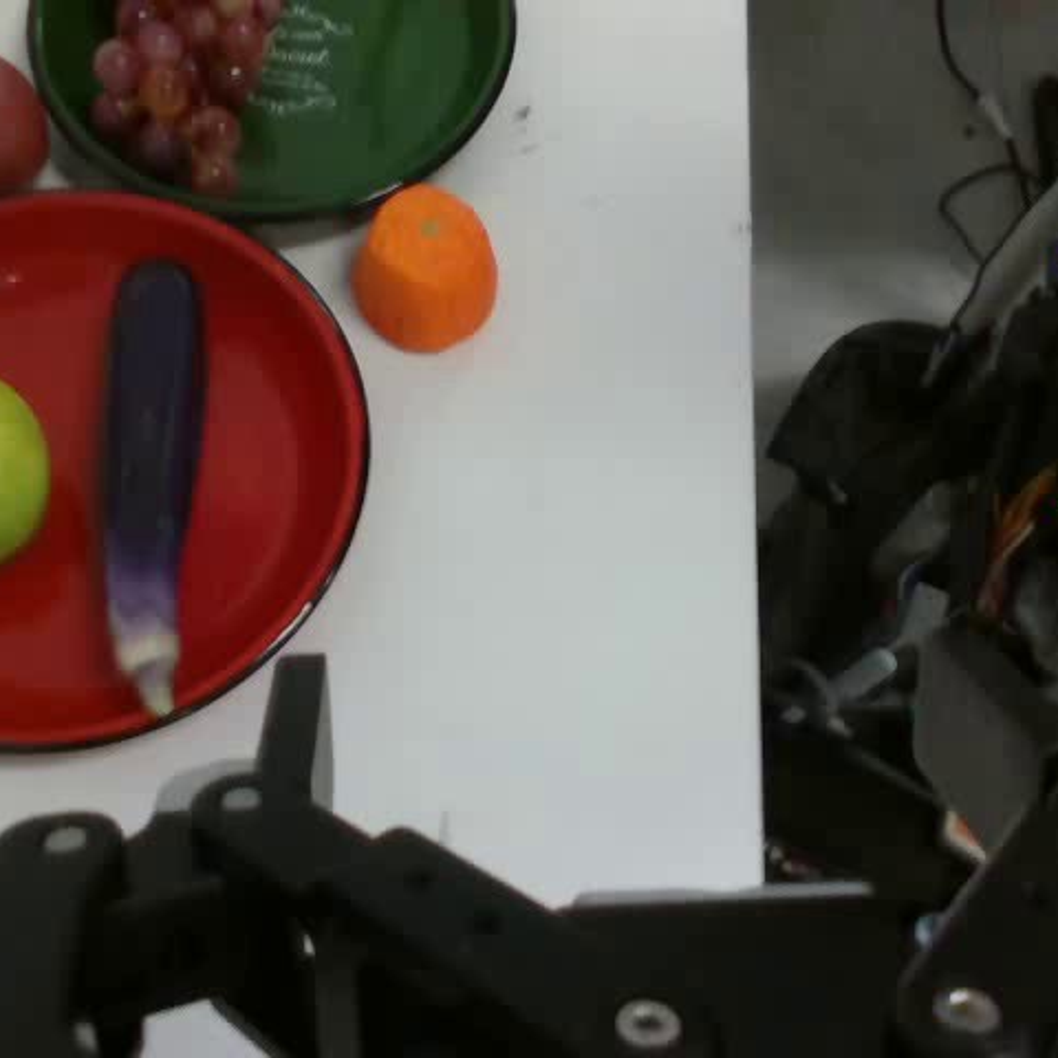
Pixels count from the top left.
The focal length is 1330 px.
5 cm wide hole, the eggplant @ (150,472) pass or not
Yes.

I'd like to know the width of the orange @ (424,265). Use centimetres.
6.3 cm.

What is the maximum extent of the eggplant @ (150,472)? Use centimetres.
18.3 cm.

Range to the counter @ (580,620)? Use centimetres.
54.0 cm.

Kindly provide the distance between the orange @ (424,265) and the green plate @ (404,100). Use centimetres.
12.7 cm.

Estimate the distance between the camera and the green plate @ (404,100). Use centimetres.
62.9 cm.

